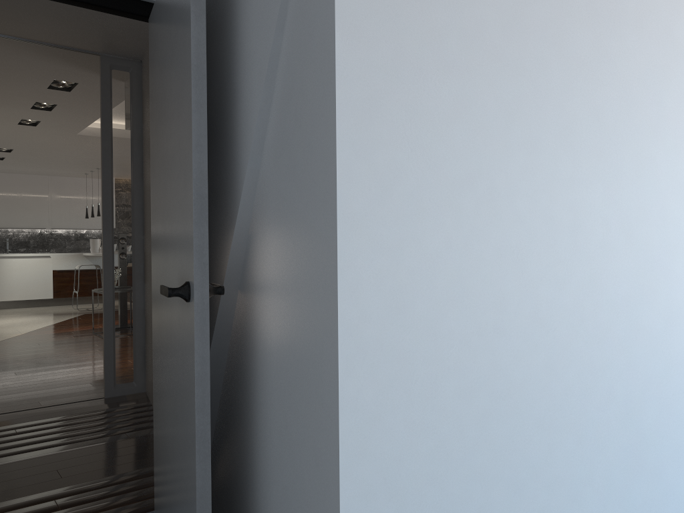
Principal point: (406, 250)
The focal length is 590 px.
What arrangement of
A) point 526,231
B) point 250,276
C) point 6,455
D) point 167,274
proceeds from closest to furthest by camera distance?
1. point 526,231
2. point 250,276
3. point 167,274
4. point 6,455

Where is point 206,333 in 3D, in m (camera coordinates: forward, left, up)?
(1.63, 0.55, -0.23)

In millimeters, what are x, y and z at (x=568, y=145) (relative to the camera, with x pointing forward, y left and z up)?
(1520, -418, 271)

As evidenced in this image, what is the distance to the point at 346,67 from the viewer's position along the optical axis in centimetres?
120

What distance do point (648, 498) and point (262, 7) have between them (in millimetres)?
1730

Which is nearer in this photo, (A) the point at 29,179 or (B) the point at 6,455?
(B) the point at 6,455

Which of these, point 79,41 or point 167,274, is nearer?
point 167,274

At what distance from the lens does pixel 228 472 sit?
6.78 feet

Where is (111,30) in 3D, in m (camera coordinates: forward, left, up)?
(3.80, 1.91, 1.42)

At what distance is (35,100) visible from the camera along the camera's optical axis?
5584mm

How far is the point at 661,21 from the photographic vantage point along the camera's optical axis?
171cm

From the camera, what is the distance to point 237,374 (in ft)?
6.34

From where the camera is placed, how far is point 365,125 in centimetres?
122

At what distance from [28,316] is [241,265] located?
9428 millimetres

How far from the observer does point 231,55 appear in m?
1.76

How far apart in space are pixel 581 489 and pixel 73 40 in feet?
13.7

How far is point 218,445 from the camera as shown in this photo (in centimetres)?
221

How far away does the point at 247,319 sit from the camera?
5.94 feet

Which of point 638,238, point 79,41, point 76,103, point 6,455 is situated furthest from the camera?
point 76,103

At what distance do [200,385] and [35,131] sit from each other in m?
6.95

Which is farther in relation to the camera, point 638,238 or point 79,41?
point 79,41

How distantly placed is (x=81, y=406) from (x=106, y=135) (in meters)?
1.93

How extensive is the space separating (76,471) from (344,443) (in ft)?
7.68
